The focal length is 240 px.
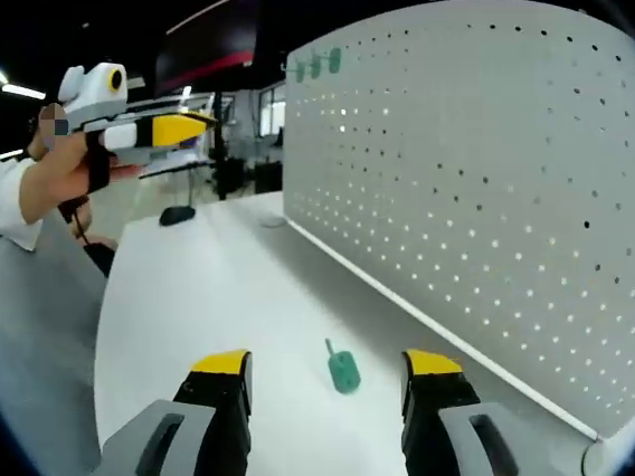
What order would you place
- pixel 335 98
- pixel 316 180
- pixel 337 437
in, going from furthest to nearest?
1. pixel 316 180
2. pixel 335 98
3. pixel 337 437

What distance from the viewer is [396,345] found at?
222 mm

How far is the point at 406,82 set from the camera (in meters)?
0.200

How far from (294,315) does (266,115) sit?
17.820ft

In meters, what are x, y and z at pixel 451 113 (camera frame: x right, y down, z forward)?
(0.122, -0.117, 0.172)

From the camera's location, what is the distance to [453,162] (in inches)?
7.36

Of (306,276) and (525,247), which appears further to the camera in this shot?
(306,276)

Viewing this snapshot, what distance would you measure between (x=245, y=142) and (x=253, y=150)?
24.3cm

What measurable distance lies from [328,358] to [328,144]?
28.9cm

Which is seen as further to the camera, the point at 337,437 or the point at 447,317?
the point at 447,317

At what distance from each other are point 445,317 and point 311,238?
0.283 m

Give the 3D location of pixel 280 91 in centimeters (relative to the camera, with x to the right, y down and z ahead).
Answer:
(-84.3, -321.5, 442.9)

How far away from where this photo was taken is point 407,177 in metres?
0.236

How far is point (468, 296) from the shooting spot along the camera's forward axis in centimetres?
19.8

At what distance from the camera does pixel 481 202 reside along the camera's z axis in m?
0.172

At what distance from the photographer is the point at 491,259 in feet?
0.564

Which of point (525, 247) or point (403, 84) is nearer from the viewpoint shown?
point (525, 247)

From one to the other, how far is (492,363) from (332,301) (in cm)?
20.9

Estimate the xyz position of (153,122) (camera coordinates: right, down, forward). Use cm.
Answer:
(-13.9, -9.8, 14.7)

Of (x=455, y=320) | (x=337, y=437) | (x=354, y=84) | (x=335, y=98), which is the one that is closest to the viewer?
(x=337, y=437)

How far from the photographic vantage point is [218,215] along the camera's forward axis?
0.547 metres

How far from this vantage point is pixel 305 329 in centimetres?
24.5

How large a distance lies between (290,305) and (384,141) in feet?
0.738
